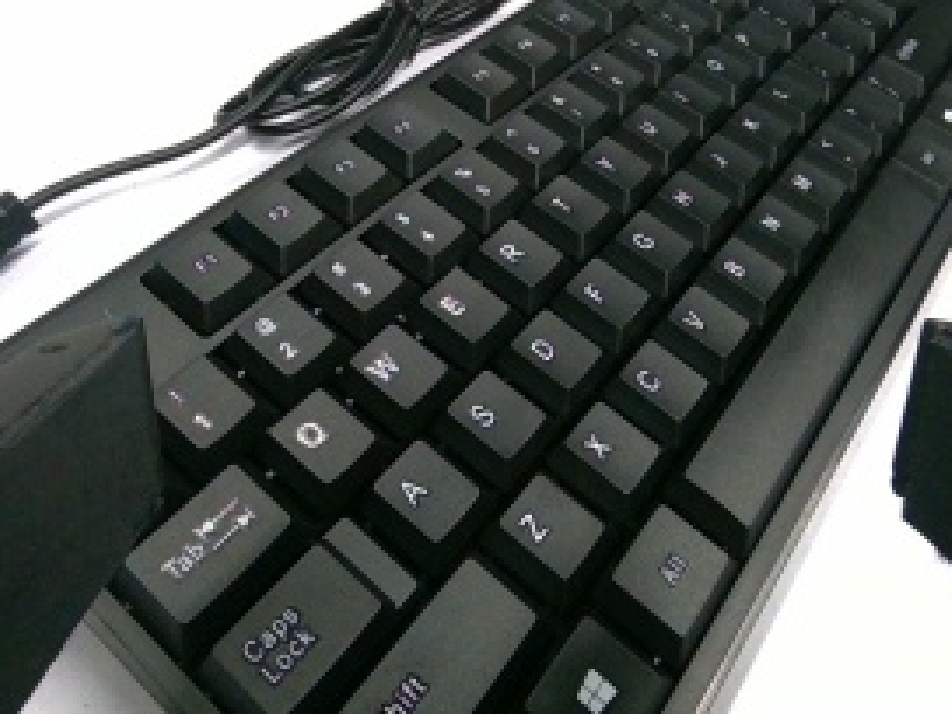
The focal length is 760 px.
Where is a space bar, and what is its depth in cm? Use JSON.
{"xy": [743, 463], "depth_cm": 13.6}
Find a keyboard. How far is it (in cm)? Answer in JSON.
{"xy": [526, 323], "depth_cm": 15.2}
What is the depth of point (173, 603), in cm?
10.7
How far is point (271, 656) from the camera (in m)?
0.10
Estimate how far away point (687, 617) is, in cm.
11.9
